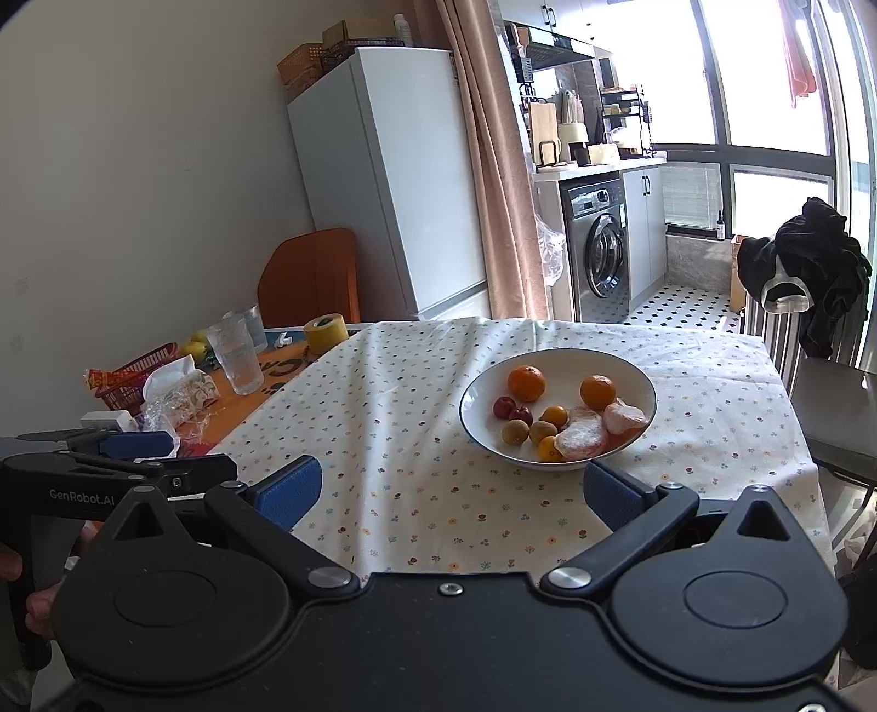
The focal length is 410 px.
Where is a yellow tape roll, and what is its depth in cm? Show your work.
Location: (327, 329)
Edges: (307, 341), (346, 326)
Apparent size = √((346 - 307)² + (341 - 326)²) = 42 px
Real size ≈ 7.9 cm
Depth = focal length · real size / apparent size = 410 · 7.9 / 42 = 77.1 cm
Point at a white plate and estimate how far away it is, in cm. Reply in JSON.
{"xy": [564, 369], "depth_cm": 49.0}
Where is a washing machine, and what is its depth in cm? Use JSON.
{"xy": [595, 216], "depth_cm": 183.7}
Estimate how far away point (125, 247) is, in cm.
103.1
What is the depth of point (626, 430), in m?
0.348
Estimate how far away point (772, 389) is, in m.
0.388
